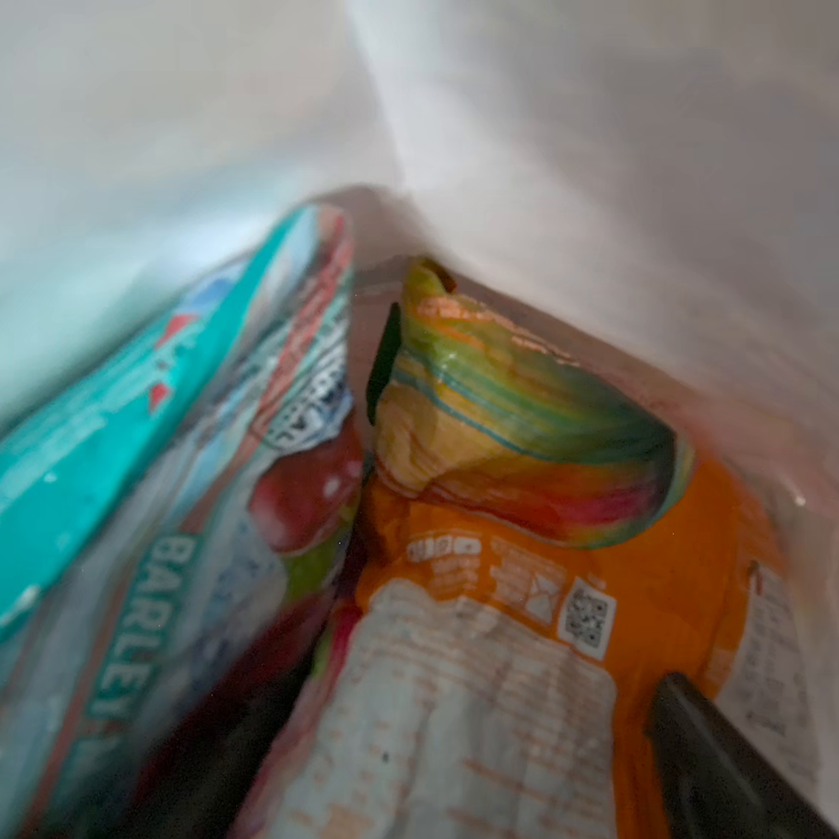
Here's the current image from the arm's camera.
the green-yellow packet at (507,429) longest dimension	0.058 m.
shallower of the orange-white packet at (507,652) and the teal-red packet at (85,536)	The teal-red packet.
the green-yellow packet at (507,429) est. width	0.034 m.
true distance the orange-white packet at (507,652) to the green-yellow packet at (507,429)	0.037 m.
